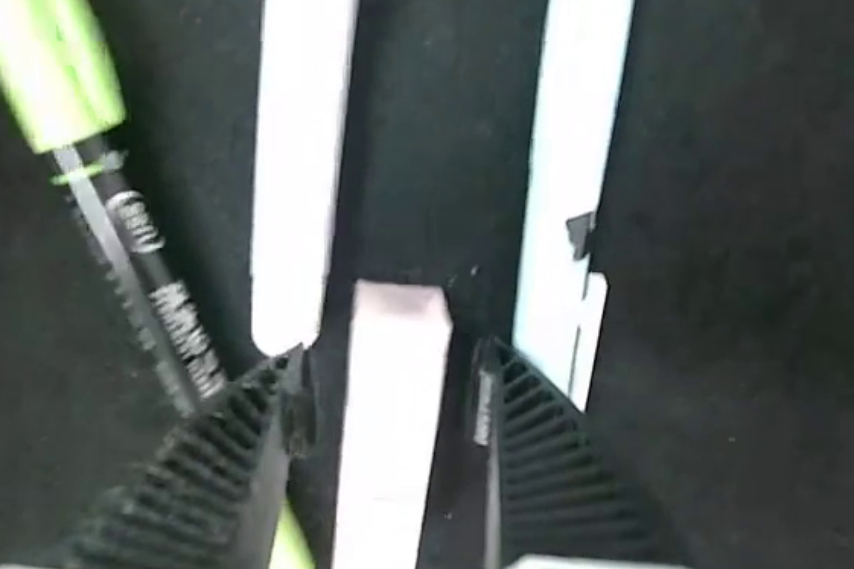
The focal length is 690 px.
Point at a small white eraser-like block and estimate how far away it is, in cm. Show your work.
Location: (401, 321)
Opposite edges: (342, 434), (435, 441)
Size in the image = sqrt((435 - 342)^2 + (441 - 434)^2) = 93 px
True size: about 1.7 cm
Depth = focal length * true size / size in the image = 690 * 1.7 / 93 = 12.6 cm
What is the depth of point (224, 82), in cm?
11.8
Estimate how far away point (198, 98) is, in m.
0.12
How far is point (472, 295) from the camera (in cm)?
13.2
